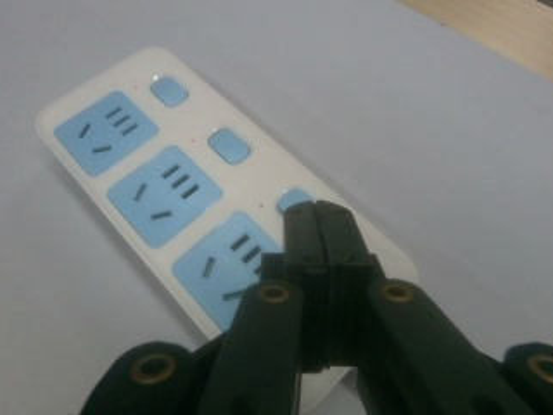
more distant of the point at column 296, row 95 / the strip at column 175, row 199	The point at column 296, row 95
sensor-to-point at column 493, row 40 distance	24.3 cm
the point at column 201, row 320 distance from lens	12.7 cm
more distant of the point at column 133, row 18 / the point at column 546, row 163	The point at column 133, row 18
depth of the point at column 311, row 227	10.0 cm
